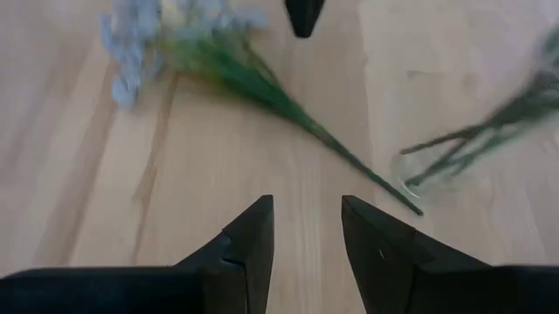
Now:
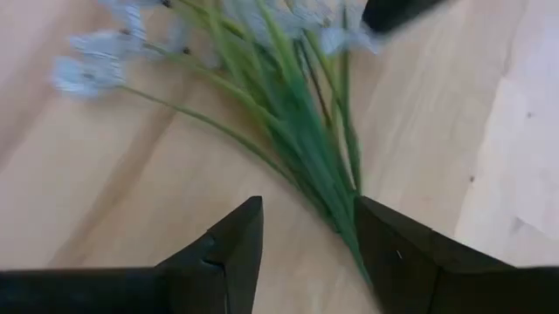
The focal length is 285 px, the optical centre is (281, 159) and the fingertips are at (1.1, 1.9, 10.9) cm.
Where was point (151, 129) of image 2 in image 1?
[160, 127]
